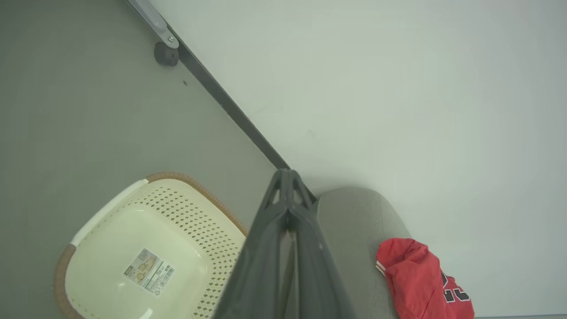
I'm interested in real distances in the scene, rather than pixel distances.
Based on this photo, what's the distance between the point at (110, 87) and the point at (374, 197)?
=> roughly 785 millimeters
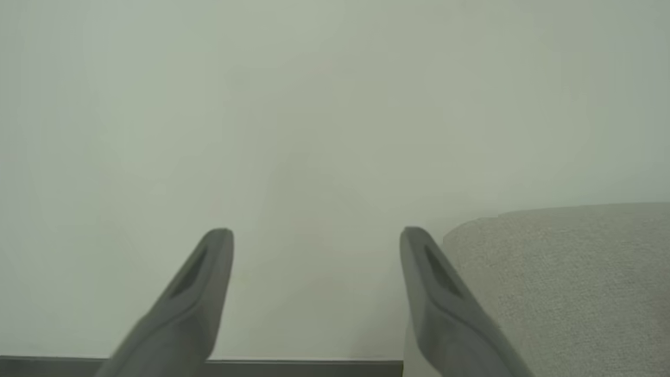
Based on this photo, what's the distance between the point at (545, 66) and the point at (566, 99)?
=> roughly 43 millimeters
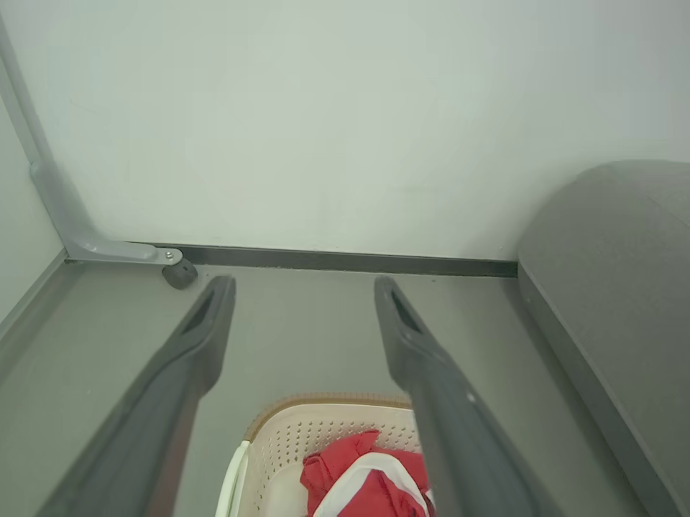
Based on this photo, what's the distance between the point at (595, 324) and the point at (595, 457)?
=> roughly 210 millimeters
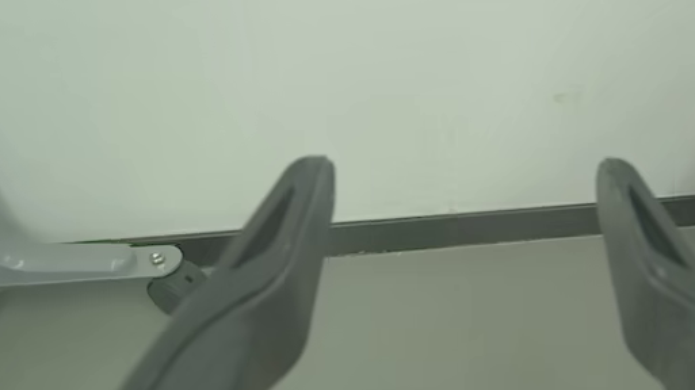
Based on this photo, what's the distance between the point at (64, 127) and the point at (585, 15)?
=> roughly 541 millimeters
